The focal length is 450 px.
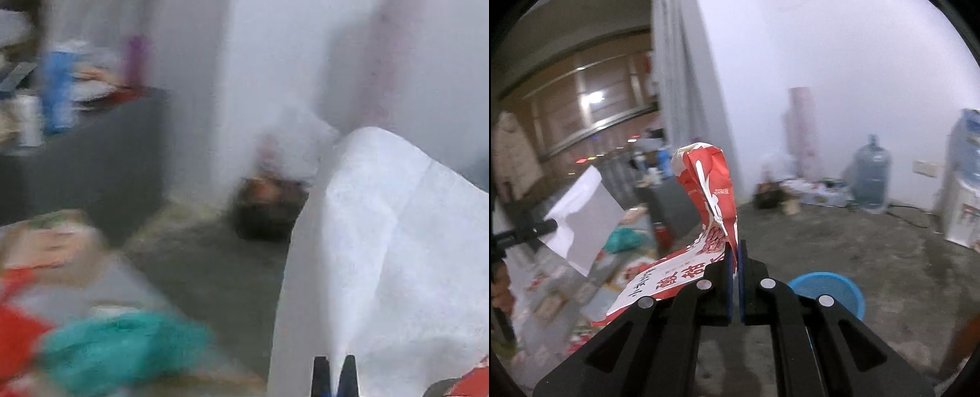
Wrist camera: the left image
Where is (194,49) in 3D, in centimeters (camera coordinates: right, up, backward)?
(-15.9, 44.1, -128.5)

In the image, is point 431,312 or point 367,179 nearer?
point 431,312

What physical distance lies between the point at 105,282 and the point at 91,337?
0.396ft

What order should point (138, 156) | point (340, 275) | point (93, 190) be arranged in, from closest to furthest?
point (340, 275)
point (93, 190)
point (138, 156)

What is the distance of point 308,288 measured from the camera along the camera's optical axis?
0.143 metres

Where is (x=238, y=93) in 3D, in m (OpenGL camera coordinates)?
(-0.027, 0.317, -1.349)

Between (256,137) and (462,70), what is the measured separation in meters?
0.726

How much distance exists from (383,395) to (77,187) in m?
0.997

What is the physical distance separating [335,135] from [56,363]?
1.407 metres

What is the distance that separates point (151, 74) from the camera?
1.424 metres

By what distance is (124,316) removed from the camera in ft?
0.966

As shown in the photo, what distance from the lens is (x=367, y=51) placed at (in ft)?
4.517

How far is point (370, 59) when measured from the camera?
1.380 metres

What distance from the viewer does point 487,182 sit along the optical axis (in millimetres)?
1217

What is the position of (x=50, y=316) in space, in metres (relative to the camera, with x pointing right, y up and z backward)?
(-0.174, -0.095, -0.360)

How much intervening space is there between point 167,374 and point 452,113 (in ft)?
4.540

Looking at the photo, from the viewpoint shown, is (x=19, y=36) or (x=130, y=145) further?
(x=19, y=36)

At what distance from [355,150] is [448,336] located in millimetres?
79

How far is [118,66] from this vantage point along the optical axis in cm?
125.6

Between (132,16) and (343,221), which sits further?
(132,16)

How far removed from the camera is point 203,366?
330 millimetres

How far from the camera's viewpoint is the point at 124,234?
127.4 centimetres

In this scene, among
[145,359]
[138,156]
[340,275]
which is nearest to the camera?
[340,275]
